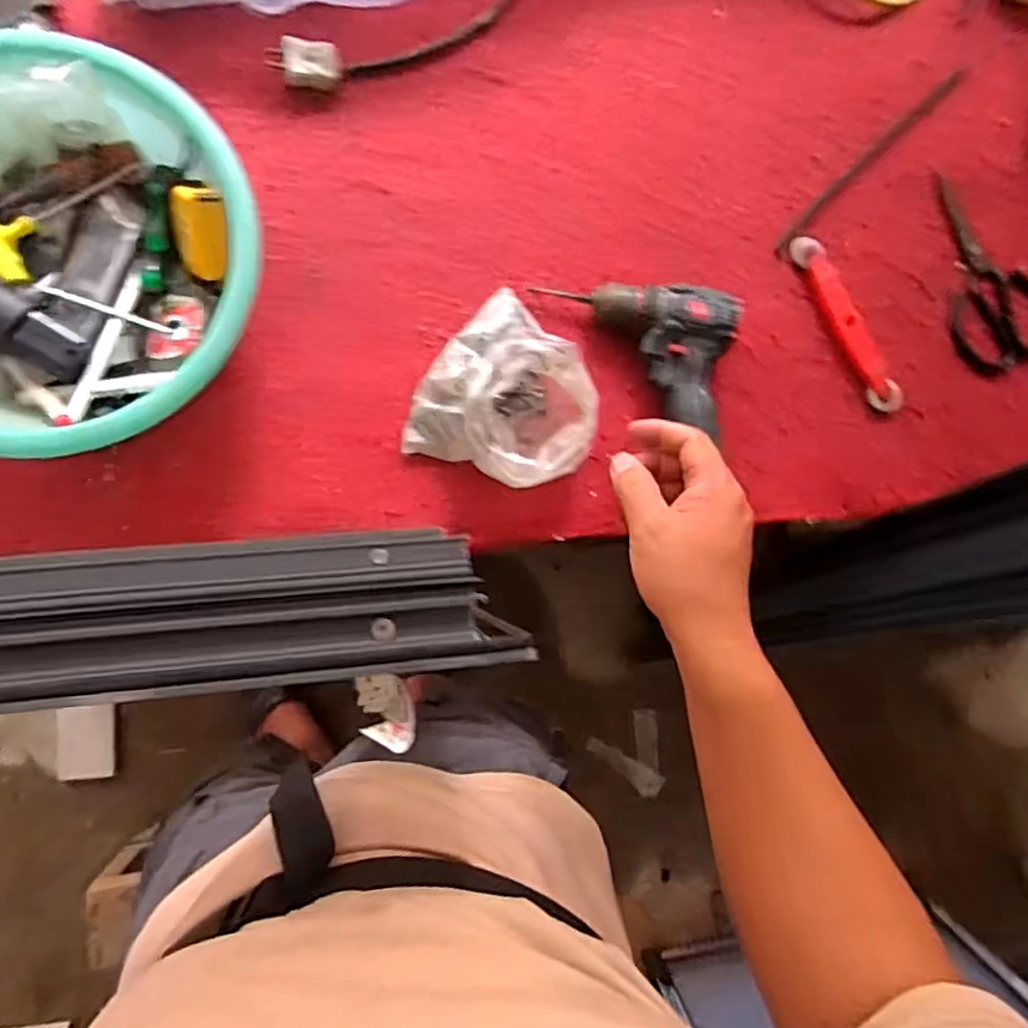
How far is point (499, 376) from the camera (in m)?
0.570
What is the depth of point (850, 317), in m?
0.681
